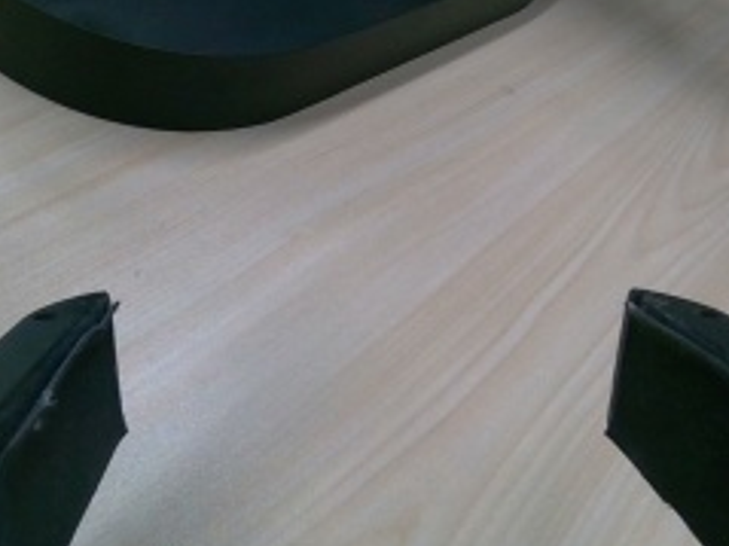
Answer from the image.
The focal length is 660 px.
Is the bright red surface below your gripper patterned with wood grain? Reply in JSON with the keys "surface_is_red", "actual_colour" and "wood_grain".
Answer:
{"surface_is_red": false, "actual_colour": "pale beige", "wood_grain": true}
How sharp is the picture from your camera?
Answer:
The picture is rather soft and blurry, with little fine detail.
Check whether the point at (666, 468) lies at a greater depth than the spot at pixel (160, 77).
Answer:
no
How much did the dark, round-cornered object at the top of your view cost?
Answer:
I can't tell its price from a photo.
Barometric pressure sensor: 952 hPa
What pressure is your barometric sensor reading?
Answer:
952 hPa
